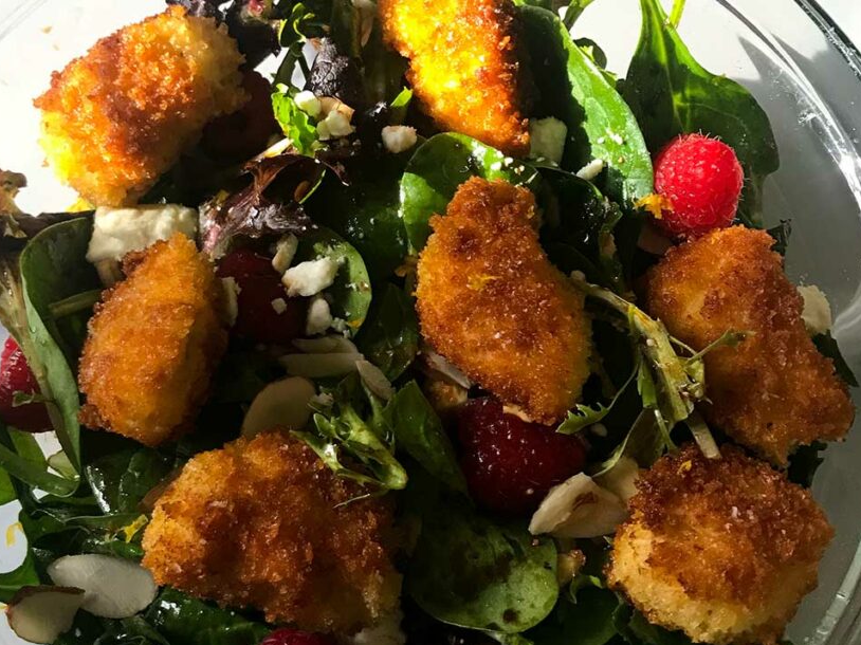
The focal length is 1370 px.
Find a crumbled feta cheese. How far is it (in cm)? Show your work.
Pixel: (136, 228)
Opposite edges: (90, 240), (198, 214)
Span in the image = √((198 − 90)² + (240 − 214)²) = 111 px
Real span ≈ 2.0 cm
Distance from the camera = focal length × real span / span in the image = 1370 × 2.0 / 111 = 24.7 cm
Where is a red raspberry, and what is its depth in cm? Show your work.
Pixel: (513, 458)
Opposite edges: (459, 432), (563, 481)
Span in the image = √((563 − 459)² + (481 − 432)²) = 115 px
Real span ≈ 2.0 cm
Distance from the camera = focal length × real span / span in the image = 1370 × 2.0 / 115 = 23.8 cm
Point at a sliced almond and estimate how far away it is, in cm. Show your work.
Pixel: (107, 584)
Opposite edges: (49, 566), (153, 599)
Span in the image = √((153 − 49)² + (599 − 566)²) = 109 px
Real span ≈ 1.9 cm
Distance from the camera = focal length × real span / span in the image = 1370 × 1.9 / 109 = 23.9 cm
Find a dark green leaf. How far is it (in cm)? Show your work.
Pixel: (52, 346)
Opposite edges: (56, 224), (72, 464)
Span in the image = √((72 − 56)² + (464 − 224)²) = 241 px
Real span ≈ 4.4 cm
Distance from the camera = focal length × real span / span in the image = 1370 × 4.4 / 241 = 25.0 cm
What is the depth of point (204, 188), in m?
0.27
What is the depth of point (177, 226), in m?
0.26
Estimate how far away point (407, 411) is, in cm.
23.8
